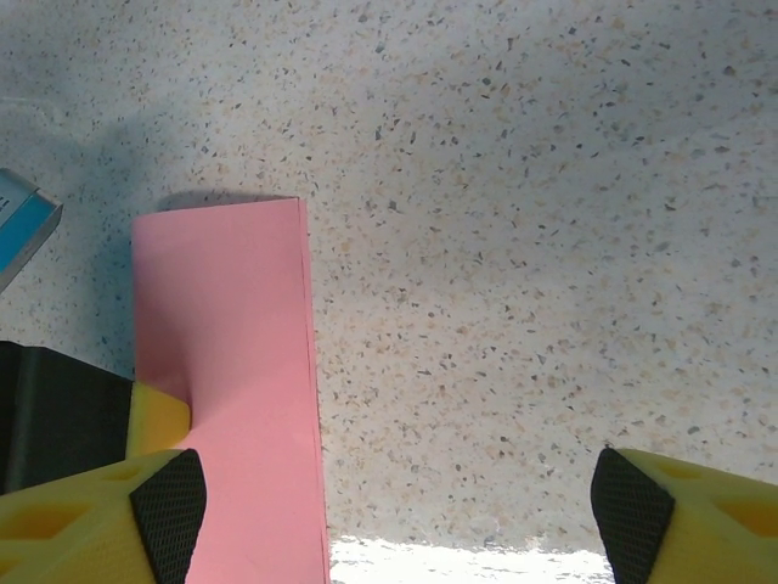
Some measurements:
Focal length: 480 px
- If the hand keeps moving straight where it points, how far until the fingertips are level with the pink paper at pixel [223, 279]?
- 5.7 inches or so.
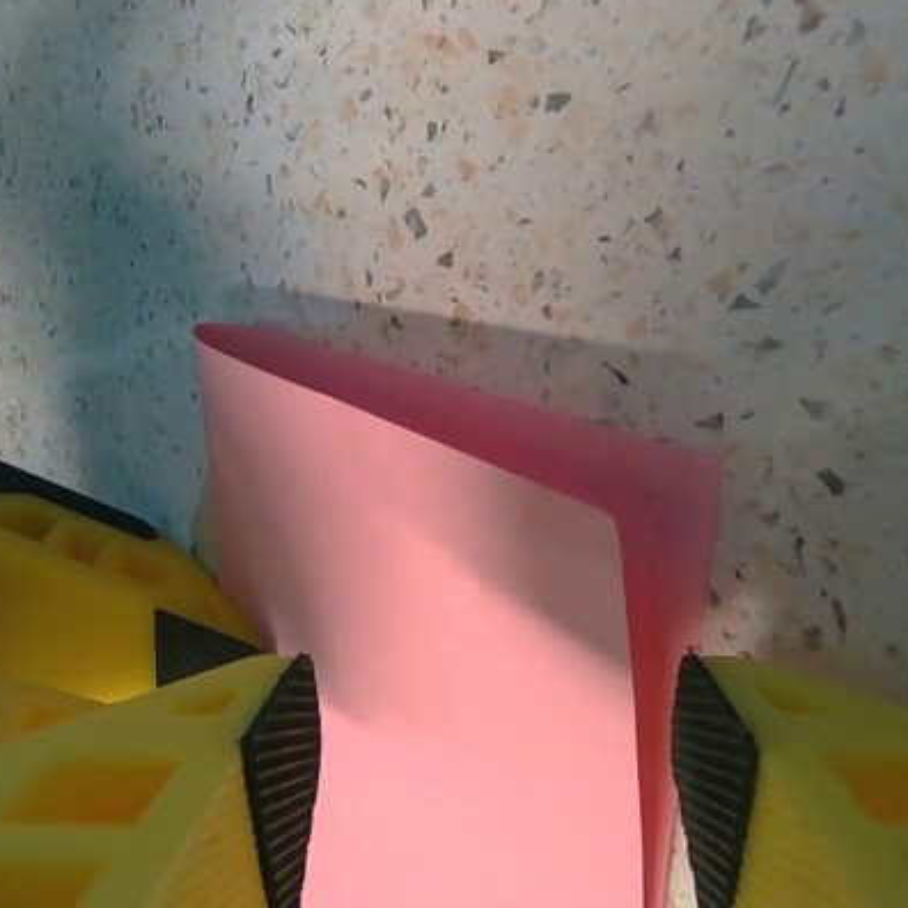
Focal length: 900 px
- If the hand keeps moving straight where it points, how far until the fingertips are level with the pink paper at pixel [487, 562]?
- 1.0 inches or so.
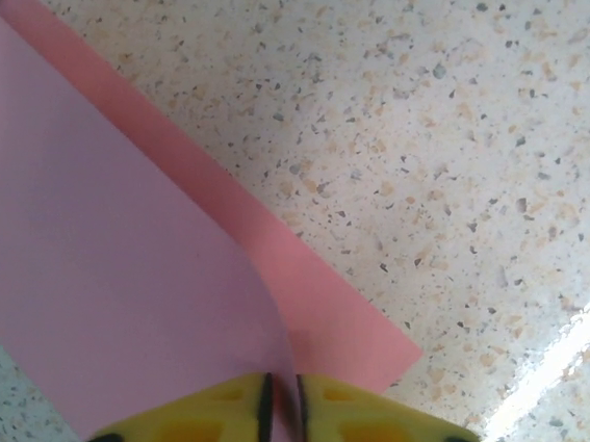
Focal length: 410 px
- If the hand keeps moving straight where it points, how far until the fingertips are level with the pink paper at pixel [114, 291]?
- 1.6 inches or so.
